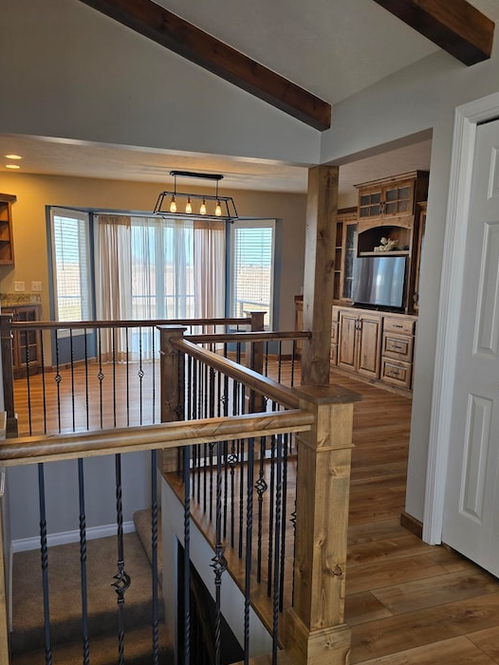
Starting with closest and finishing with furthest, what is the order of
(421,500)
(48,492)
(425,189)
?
(421,500) < (48,492) < (425,189)

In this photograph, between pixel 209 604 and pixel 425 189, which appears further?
pixel 425 189

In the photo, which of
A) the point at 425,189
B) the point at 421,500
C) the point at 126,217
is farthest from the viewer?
the point at 126,217

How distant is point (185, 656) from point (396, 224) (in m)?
5.47

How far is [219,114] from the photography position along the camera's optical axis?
142 inches

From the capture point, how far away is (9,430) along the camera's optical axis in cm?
403

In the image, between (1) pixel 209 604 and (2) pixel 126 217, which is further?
(2) pixel 126 217

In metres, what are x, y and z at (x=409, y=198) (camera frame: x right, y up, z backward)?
(1.80, 1.51, -6.00)

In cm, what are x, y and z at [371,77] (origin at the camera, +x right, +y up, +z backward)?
(71, 150, -314)

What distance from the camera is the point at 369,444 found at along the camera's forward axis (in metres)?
4.26

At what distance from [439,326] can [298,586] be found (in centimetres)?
145

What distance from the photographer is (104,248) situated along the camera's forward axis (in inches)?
291

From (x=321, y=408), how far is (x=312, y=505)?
34 cm

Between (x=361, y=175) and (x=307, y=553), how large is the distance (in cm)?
538

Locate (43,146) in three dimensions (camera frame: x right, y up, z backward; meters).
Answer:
(-1.90, 1.71, -4.84)

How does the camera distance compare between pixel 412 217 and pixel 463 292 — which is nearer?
pixel 463 292

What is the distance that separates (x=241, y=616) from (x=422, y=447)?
1251 millimetres

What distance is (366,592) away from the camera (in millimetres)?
2286

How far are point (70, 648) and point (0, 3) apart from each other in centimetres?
431

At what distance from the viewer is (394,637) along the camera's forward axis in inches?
78.7

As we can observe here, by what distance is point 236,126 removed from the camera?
3.67m

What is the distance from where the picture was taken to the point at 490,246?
2394mm

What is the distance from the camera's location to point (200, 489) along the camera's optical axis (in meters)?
3.44
